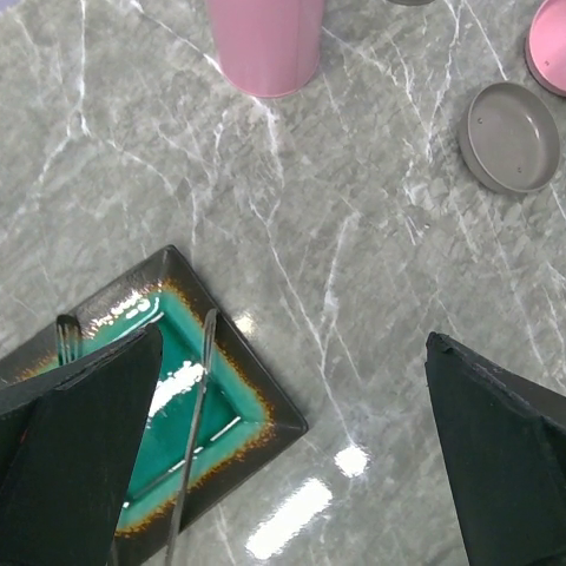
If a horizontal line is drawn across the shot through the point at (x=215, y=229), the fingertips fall below it.
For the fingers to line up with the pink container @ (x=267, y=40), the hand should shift 1.3 inches left.
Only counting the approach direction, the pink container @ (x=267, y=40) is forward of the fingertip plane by 12.0 inches.
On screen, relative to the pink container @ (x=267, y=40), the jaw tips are lower.
